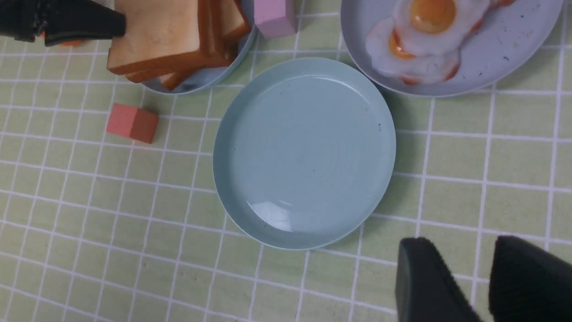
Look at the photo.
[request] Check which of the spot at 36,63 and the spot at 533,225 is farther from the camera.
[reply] The spot at 36,63.
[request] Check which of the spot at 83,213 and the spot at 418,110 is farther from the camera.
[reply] The spot at 83,213.
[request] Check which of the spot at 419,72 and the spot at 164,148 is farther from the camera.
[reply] The spot at 164,148.
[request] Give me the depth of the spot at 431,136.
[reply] 36.8 centimetres.
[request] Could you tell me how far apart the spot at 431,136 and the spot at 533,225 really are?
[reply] 10.7 centimetres.
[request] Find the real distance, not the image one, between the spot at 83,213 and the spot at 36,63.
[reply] 24.7 centimetres.
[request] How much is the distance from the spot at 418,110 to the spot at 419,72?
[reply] 3.4 centimetres.
